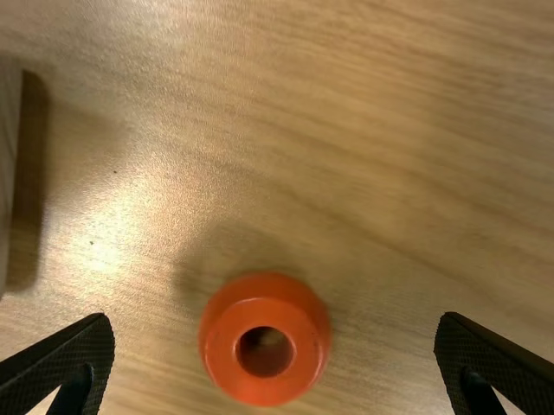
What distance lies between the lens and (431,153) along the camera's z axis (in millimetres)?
112

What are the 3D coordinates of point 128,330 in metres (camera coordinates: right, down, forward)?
(-0.053, 0.045, 0.123)

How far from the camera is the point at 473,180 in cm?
11.3

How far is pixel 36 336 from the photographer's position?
0.407ft

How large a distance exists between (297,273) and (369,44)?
0.08 m

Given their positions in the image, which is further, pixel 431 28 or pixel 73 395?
pixel 431 28

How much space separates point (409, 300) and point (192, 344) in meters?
0.08

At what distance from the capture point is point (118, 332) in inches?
4.85

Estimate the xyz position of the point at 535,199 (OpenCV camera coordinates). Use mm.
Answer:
(90, -3, 114)

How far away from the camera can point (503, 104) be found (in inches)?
4.28

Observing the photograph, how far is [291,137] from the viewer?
0.11 m

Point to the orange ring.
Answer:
(266,290)

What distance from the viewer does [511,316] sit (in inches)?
4.75

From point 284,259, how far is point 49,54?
103mm

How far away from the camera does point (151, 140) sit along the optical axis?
0.11m

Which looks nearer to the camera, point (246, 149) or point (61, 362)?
point (61, 362)

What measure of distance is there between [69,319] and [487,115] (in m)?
0.16
